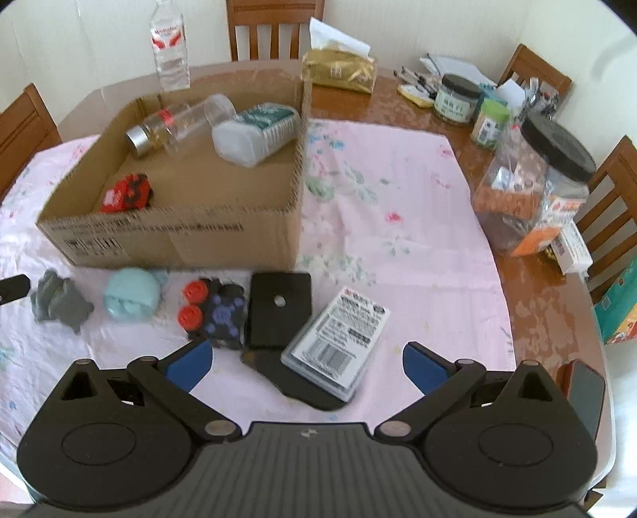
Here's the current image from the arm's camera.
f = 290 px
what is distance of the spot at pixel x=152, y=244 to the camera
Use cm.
21.6 cm
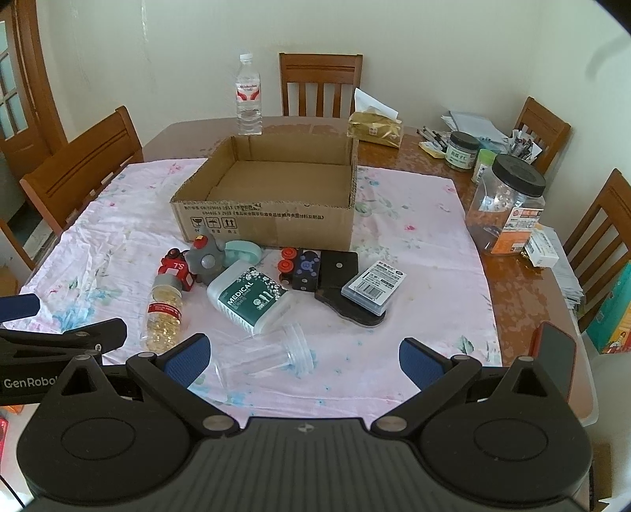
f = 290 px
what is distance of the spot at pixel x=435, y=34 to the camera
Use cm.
93.1 cm
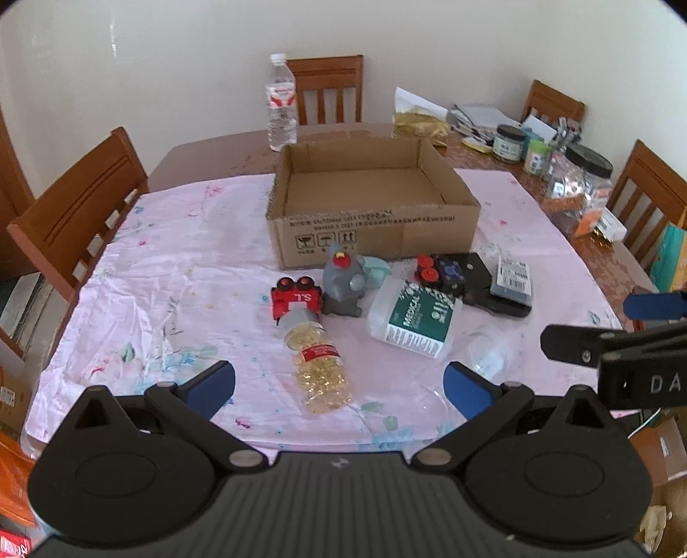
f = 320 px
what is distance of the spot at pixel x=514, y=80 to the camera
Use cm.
121.3 cm
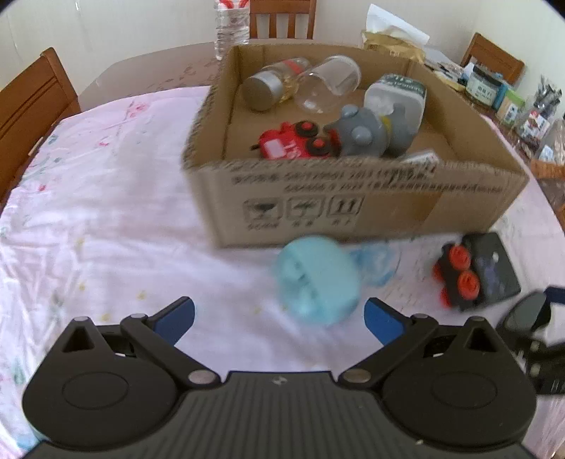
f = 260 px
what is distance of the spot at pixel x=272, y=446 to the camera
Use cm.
3.8 cm
